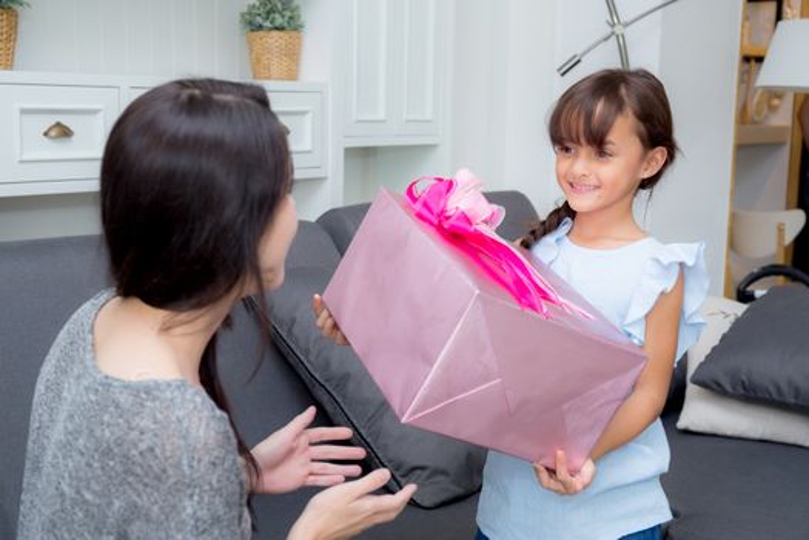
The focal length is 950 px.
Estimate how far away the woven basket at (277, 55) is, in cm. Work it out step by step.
Endpoints: (247, 47), (302, 47)
True size ≈ 12.7 cm
Size in pixels = 302 - 247 = 55 px
Distance from the camera = focal length * true size / size in pixels = 950 * 12.7 / 55 = 219.4 cm
